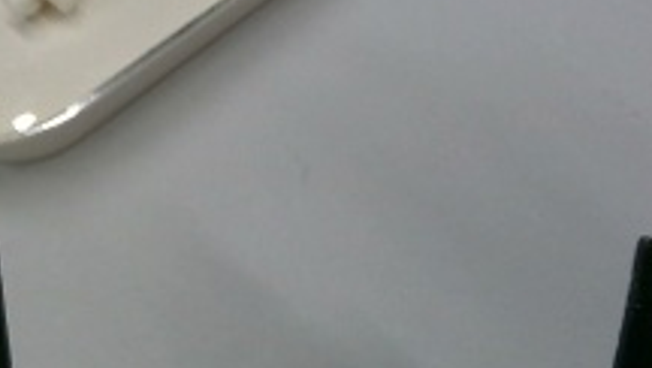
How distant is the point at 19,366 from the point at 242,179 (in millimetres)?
70

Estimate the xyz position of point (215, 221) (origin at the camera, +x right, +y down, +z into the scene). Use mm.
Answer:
(-28, 9, 161)

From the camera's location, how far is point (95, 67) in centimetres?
18.3

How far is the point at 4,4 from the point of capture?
0.195 meters

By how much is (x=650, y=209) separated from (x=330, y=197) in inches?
3.11

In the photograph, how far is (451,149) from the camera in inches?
7.04

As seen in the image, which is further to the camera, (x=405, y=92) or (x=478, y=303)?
(x=405, y=92)

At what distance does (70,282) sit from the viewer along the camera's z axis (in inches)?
5.88

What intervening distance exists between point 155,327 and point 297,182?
0.169 ft

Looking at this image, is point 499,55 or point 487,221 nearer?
point 487,221

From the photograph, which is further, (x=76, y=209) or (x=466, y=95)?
(x=466, y=95)

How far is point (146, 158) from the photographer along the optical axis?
0.560 feet

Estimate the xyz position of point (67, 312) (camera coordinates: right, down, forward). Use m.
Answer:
(-0.060, 0.030, 0.145)

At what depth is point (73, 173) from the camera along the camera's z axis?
0.545ft

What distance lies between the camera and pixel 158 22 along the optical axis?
0.637ft

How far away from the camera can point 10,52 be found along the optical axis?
7.28 inches

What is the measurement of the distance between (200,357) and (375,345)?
0.039 meters

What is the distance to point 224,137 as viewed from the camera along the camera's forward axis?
0.176 metres

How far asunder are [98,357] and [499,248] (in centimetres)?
9.7

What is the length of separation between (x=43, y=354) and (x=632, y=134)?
0.159m

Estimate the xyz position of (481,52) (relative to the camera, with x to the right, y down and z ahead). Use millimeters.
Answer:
(44, -38, 199)
